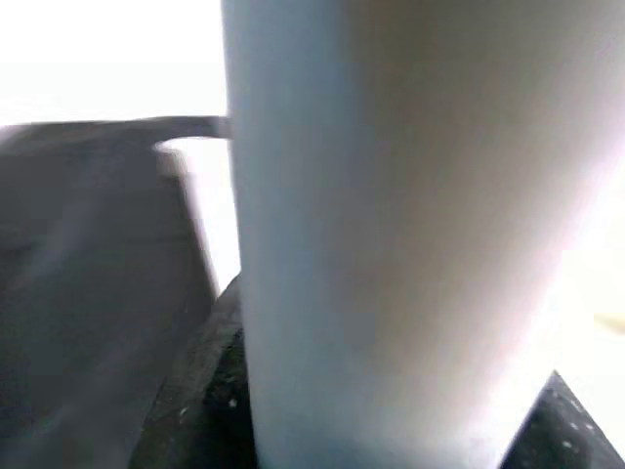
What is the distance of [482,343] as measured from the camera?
5.6 centimetres

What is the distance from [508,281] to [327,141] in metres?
0.03

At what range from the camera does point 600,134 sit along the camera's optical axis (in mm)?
46

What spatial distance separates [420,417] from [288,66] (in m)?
0.05

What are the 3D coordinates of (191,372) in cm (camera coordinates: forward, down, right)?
(6.6, 2.4, -2.0)

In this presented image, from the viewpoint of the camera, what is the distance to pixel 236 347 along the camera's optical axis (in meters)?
0.07

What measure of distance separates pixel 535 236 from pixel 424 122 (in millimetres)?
21

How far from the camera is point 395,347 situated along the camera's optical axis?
0.184 ft

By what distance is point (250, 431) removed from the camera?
0.07m

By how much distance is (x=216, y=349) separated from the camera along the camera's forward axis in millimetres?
68

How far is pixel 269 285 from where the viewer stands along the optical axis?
0.06 metres

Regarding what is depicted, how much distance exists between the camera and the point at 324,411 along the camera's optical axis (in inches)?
2.50

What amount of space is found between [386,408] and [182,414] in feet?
0.10

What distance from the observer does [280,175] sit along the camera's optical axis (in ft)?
0.17

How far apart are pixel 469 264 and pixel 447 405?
0.080 feet

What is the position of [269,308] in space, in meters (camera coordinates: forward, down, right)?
(0.063, 0.012, -0.007)

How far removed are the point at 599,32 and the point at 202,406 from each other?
0.07 metres

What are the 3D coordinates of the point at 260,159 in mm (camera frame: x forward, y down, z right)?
(55, -10, -7)

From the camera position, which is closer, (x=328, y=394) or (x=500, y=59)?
(x=500, y=59)

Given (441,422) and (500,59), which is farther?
(441,422)
